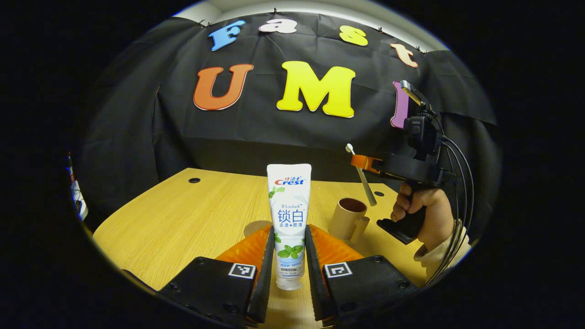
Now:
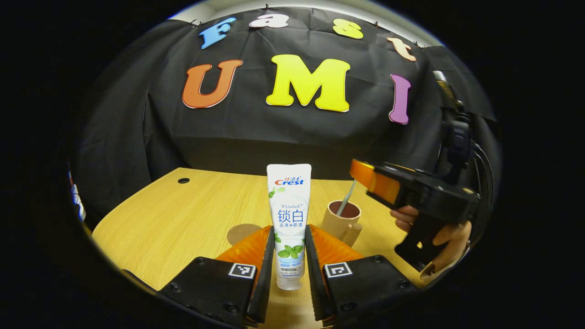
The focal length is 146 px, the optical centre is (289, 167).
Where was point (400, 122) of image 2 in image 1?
[400, 127]
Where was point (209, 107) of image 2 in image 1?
[220, 110]
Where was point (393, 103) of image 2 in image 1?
[395, 109]
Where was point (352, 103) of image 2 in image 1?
[357, 109]
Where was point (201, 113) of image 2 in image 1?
[213, 115]
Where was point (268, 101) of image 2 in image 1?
[278, 106]
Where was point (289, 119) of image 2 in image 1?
[298, 123]
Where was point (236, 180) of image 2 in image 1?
[246, 180]
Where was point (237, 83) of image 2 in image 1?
[248, 87]
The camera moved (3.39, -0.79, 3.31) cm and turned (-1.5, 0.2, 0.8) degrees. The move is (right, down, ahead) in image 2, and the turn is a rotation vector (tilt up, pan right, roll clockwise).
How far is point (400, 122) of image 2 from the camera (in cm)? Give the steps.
Match in image 1: (400, 127)
Lens distortion: too large to triangulate
Depth by eye: about 52.0 cm
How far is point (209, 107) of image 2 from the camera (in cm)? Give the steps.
Match in image 1: (220, 110)
Lens distortion: too large to triangulate
Depth by eye: about 50.7 cm
